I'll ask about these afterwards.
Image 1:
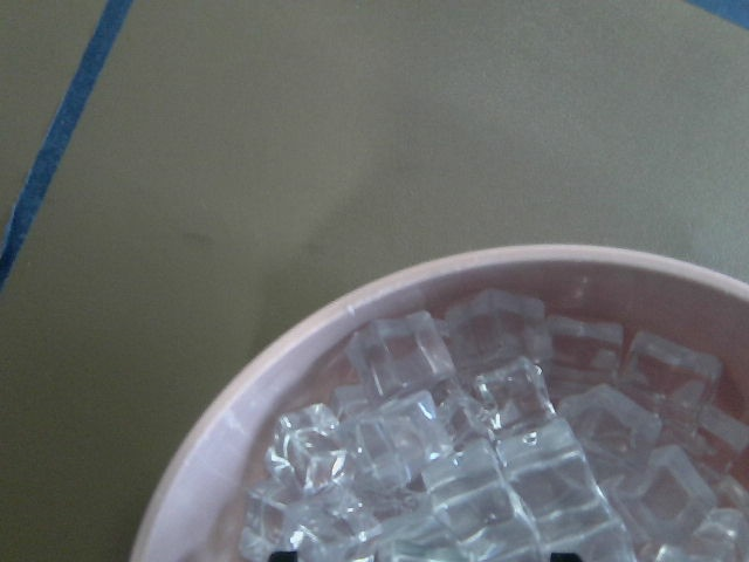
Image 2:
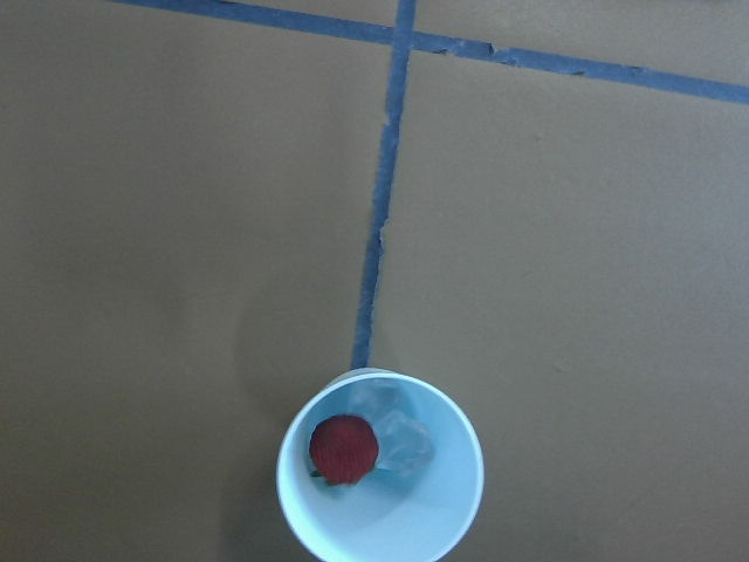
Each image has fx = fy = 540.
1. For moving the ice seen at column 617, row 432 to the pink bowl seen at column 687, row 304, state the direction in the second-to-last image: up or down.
Up.
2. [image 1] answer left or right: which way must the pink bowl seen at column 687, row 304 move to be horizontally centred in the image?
Left.
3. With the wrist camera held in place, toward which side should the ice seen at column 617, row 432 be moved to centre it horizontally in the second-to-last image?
Left.
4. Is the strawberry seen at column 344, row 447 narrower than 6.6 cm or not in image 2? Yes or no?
Yes.
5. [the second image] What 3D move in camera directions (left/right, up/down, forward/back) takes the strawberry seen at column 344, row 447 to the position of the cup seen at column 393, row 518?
Right by 2.3 cm, then down by 2.7 cm, then back by 1.7 cm.
